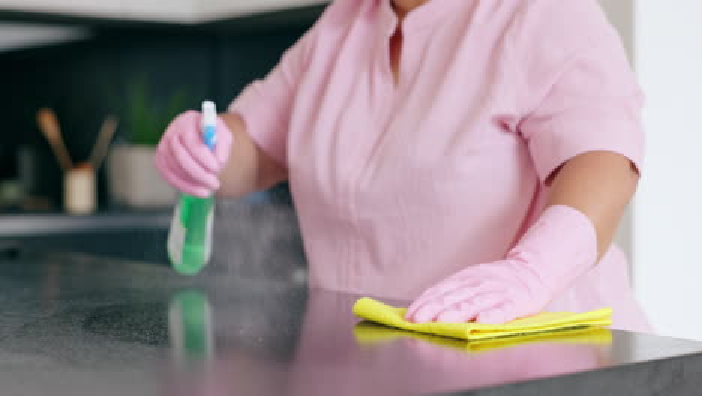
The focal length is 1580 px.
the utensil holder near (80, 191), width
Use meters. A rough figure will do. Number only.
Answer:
0.08
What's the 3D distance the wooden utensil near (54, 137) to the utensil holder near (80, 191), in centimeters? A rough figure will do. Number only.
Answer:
42
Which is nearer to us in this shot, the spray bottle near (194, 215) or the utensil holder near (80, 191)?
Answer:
spray bottle
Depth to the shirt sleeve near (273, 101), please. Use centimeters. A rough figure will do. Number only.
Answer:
241
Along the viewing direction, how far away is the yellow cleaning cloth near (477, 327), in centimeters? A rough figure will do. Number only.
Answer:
168
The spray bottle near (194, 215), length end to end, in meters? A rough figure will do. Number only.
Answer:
0.24
